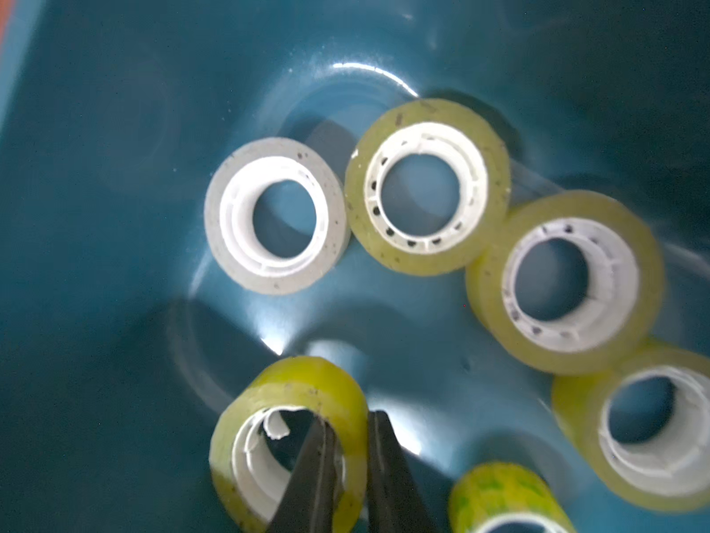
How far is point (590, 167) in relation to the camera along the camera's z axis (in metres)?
0.094

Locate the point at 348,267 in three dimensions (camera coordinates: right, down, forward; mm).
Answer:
(-2, 0, 111)

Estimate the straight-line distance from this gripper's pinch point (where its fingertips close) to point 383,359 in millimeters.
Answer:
27

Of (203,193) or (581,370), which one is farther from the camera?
(203,193)

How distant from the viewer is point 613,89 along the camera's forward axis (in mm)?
75

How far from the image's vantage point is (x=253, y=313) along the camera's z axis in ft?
0.386

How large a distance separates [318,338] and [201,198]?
6.5cm

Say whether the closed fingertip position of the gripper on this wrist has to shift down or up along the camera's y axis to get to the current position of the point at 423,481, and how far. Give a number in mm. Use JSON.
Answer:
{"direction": "down", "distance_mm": 29}

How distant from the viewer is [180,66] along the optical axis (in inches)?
3.01

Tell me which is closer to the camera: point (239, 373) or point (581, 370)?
point (581, 370)

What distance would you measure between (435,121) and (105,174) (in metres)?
0.089

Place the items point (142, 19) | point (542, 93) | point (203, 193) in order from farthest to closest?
point (203, 193) → point (542, 93) → point (142, 19)

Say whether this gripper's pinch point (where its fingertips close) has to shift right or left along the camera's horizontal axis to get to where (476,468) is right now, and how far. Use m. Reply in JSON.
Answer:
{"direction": "right", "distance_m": 0.045}

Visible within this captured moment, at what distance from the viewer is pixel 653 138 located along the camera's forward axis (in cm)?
8.0

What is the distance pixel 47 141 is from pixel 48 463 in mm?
73

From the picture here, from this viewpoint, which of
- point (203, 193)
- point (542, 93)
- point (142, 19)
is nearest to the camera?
point (142, 19)

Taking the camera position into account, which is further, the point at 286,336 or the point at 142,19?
the point at 286,336

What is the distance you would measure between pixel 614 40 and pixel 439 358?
95 millimetres

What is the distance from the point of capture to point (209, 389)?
117 millimetres

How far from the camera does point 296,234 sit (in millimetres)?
111

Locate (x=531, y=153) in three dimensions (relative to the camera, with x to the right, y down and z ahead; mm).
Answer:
(58, -35, 98)

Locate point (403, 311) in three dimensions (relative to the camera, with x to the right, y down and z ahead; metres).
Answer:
(0.018, 0.015, 0.111)

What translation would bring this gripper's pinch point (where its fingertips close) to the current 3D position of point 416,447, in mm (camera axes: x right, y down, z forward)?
(23, 15, 20)

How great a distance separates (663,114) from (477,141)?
0.043m

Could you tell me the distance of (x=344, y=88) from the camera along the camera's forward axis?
103 millimetres

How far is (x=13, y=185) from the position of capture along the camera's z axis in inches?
2.37

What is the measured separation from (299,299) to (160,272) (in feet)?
0.164
